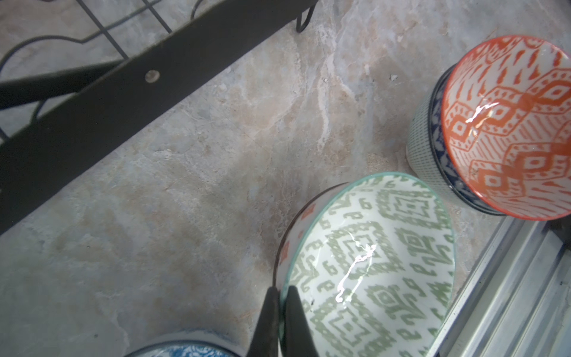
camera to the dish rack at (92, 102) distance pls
101 mm.
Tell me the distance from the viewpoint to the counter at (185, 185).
167 mm.
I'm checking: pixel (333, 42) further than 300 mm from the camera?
No.
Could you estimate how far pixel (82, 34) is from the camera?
161 mm.
